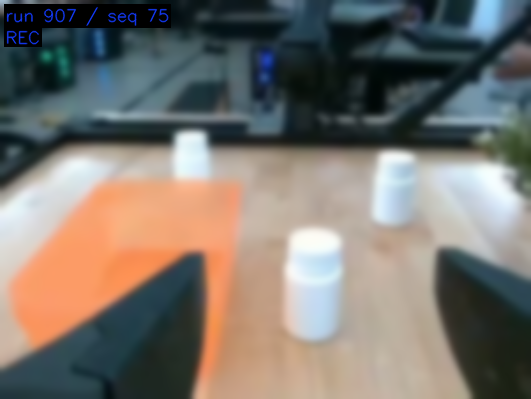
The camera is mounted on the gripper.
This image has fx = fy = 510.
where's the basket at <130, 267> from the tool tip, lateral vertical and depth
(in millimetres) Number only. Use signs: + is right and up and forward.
(-134, -168, 292)
